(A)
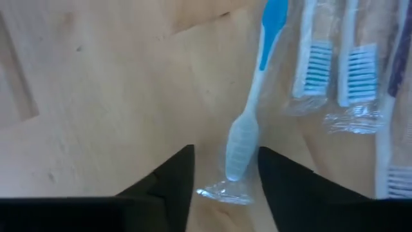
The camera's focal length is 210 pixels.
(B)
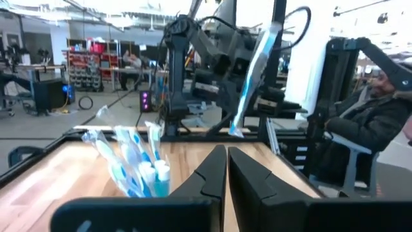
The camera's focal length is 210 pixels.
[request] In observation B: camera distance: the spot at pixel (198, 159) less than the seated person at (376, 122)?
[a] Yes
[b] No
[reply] [a]
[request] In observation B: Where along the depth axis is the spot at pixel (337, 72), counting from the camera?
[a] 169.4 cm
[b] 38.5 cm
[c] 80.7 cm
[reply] [c]
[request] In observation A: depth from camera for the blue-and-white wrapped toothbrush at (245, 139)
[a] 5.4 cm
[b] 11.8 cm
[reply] [b]
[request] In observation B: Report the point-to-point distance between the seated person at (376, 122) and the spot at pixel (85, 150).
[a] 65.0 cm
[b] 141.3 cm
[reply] [b]
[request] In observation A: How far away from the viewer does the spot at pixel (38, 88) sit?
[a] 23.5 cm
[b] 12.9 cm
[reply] [b]
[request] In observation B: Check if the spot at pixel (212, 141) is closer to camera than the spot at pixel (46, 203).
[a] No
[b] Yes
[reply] [a]
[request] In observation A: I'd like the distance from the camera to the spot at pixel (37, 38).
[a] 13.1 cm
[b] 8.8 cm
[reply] [a]
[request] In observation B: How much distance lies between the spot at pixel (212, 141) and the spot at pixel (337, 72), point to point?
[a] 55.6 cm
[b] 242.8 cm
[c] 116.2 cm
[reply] [a]
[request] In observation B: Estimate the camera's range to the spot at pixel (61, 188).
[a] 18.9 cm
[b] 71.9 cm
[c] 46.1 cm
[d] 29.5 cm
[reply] [c]
